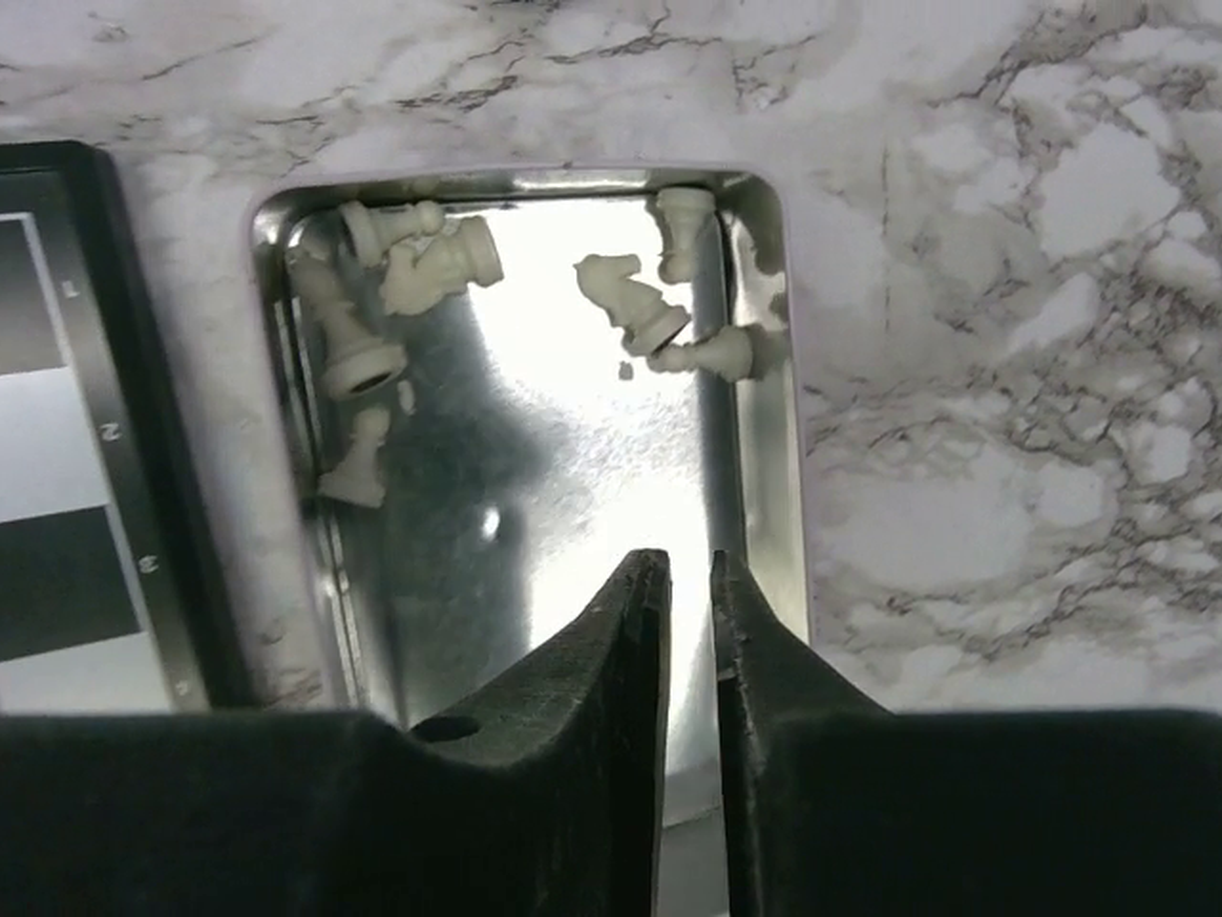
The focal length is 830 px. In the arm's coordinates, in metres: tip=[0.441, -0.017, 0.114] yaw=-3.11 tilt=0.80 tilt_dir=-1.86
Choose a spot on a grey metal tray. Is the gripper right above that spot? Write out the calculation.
Grey metal tray: at (564, 457)
Where the gripper would land: (601, 493)
Error right in the picture ≈ -0.010 m
Error up in the picture ≈ 0.010 m
Picture right, in the arm's axes = (cos(yaw), sin(yaw)) = (cos(-3.11), sin(-3.11)) = (-1.000, -0.032)
Picture up, in the arm's axes = (-sin(yaw), cos(yaw)) = (0.032, -1.000)
Move = error right × picture right + error up × picture up = -0.010 × (-1.000, -0.032) + 0.010 × (0.032, -1.000) = (0.010, -0.010) m
New position = tip + move = (0.441, -0.017) + (0.010, -0.010) = (0.451, -0.027) m
Length of the move = √(0.010² + (-0.010)²) = 0.014 m
Lined up (within 0.02 m)? 0.014 < 0.02, so yes
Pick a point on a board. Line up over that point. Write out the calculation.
Board: at (63, 591)
Where the gripper would land: (601, 493)
Error right in the picture ≈ -0.127 m
Error up in the picture ≈ -0.014 m
Picture right, in the arm's axes = (cos(yaw), sin(yaw)) = (cos(-3.11), sin(-3.11)) = (-1.000, -0.032)
Picture up, in the arm's axes = (-sin(yaw), cos(yaw)) = (0.032, -1.000)
Move = error right × picture right + error up × picture up = -0.127 × (-1.000, -0.032) + (-0.014) × (0.032, -1.000) = (0.127, 0.018) m
New position = tip + move = (0.441, -0.017) + (0.127, 0.018) = (0.568, 0.001) m
Length of the move = √(0.127² + 0.018²) = 0.128 m
Lined up before moving (within 0.02 m)? 0.128 ≥ 0.02, so no
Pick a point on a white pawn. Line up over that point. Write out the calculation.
White pawn: at (352, 482)
Where the gripper would land: (601, 493)
Error right in the picture ≈ -0.064 m
Error up in the picture ≈ 0.008 m
Picture right, in the arm's axes = (cos(yaw), sin(yaw)) = (cos(-3.11), sin(-3.11)) = (-1.000, -0.032)
Picture up, in the arm's axes = (-sin(yaw), cos(yaw)) = (0.032, -1.000)
Move = error right × picture right + error up × picture up = -0.064 × (-1.000, -0.032) + 0.008 × (0.032, -1.000) = (0.064, -0.006) m
New position = tip + move = (0.441, -0.017) + (0.064, -0.006) = (0.505, -0.023) m
Length of the move = √(0.064² + (-0.006)²) = 0.064 m
Lined up before moving (within 0.02 m)? 0.064 ≥ 0.02, so no
